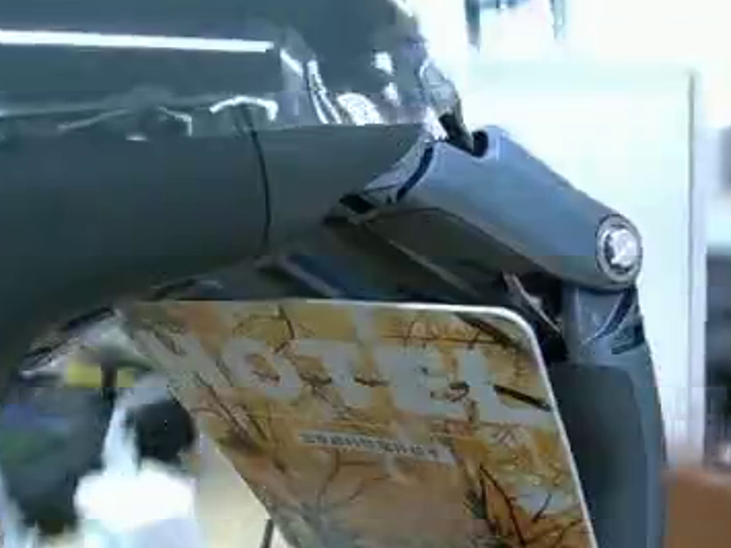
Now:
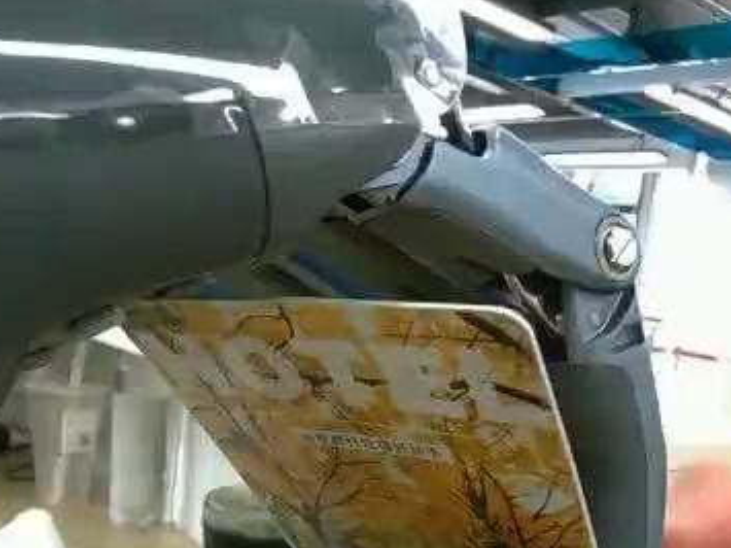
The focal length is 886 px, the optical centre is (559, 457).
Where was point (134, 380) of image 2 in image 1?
hidden
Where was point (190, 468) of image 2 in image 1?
hidden
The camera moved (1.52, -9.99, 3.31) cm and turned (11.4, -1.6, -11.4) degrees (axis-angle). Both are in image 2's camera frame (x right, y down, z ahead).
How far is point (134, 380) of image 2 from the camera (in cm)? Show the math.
Match in image 1: hidden, so can't triangulate
Depth by eye ≈ 96.0 cm
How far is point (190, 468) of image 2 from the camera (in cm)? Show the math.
Match in image 1: hidden, so can't triangulate
Depth by eye ≈ 95.3 cm
